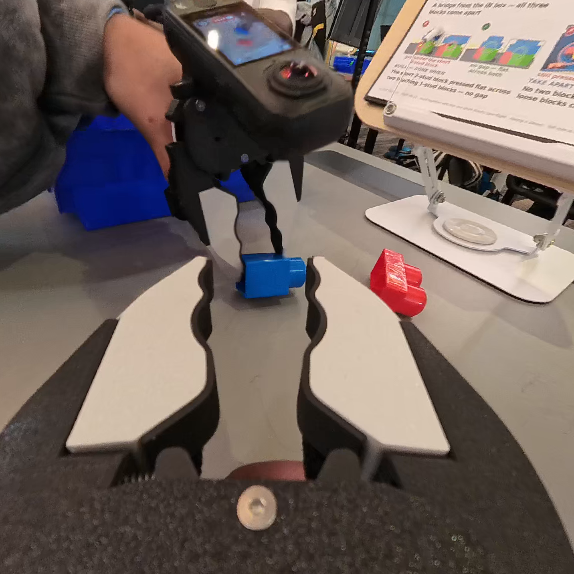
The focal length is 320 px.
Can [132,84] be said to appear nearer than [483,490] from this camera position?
No

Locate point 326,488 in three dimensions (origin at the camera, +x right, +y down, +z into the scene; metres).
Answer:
(0.006, 0.032, 0.052)

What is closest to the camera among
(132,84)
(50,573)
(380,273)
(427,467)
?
(50,573)

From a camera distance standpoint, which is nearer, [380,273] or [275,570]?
[275,570]

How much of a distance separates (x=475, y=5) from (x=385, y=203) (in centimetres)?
23.0

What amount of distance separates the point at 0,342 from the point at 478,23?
0.490 metres

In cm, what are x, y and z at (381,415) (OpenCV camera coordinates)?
(1.9, 2.7, 6.9)

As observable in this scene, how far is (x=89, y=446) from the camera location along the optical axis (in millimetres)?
58

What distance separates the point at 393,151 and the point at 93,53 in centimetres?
381.9

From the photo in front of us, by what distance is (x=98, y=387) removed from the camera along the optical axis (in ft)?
0.227

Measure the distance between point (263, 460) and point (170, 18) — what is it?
0.760ft

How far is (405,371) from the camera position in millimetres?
80

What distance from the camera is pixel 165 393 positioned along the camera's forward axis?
69 mm

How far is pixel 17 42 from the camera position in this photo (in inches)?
7.29

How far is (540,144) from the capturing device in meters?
0.264

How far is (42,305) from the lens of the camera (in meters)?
0.237

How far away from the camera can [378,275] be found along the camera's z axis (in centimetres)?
29.8

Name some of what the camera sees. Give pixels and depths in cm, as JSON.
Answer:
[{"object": "table", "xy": [1, 337], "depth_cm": 20.9}, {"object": "red two-stud block", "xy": [397, 287], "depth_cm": 26.9}]
